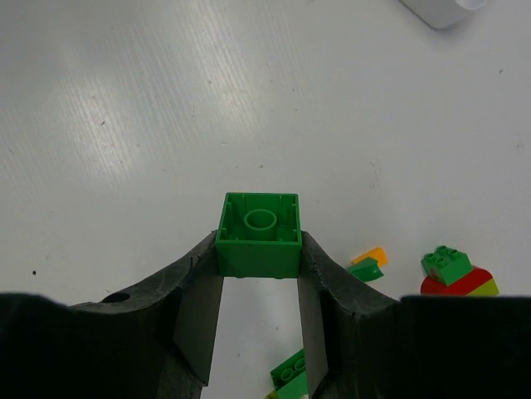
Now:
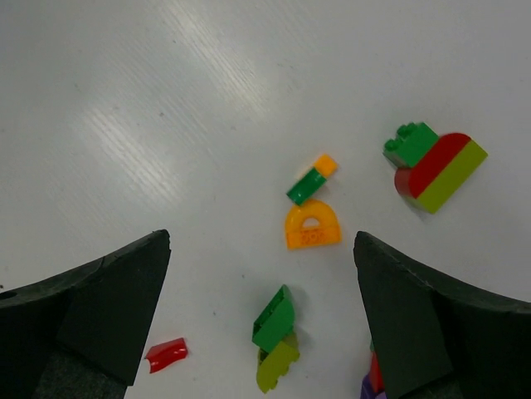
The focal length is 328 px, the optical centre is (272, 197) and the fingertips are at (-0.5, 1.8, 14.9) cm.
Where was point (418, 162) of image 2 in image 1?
[453, 283]
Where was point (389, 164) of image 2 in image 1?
[422, 271]
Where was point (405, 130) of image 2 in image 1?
[451, 255]
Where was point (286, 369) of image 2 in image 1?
out of view
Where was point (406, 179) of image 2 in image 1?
[438, 292]
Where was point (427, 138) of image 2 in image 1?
[465, 267]
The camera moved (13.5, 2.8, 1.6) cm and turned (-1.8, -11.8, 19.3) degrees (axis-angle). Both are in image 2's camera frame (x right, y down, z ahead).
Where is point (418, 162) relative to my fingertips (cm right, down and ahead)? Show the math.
In image 1: (453, 283)
Lens distortion: small
Corrected for the turn = (453, 283) rotated by (1.8, 11.8, -19.3) degrees = (573, 198)
Parallax in x = 573 - 418 = 155 px
Pixels from centre = 573 - 272 = 301 px
Depth = (focal length · move right - pixels from centre · move ahead) / parallax = (328 · 13.5 - 301 · 1.6) / 155 = (4428 - 481.6) / 155 = 3946.4 / 155 = 25.5 cm
Right of the camera ≈ 11.5 cm
Down from the camera ≈ -2.8 cm
Offset = (right, down, depth) - fingertips = (11.5, -2.8, 25.5) - (-0.5, 1.8, 14.9) = (12.0, -4.6, 10.6) cm
Is that point where the fingertips would close? no
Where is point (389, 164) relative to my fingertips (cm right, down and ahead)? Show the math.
In image 1: (422, 271)
Lens distortion: small
Corrected for the turn = (422, 271) rotated by (1.8, 11.8, -19.3) degrees = (529, 197)
Parallax in x = 529 - 389 = 140 px
Pixels from centre = 529 - 272 = 257 px
Depth = (focal length · move right - pixels from centre · move ahead) / parallax = (328 · 13.5 - 257 · 1.6) / 140 = (4428 - 411.2) / 140 = 4016.8 / 140 = 28.7 cm
Right of the camera = (x - centre x) · depth / focal length = (389 - 272) · 28.7 / 328 = 10.2 cm
Down from the camera = (y - centre y) · depth / focal length = (164 - 197) · 28.7 / 328 = -2.9 cm
Offset = (right, down, depth) - fingertips = (10.2, -2.9, 28.7) - (-0.5, 1.8, 14.9) = (10.7, -4.7, 13.8) cm
Is that point where the fingertips would close? no
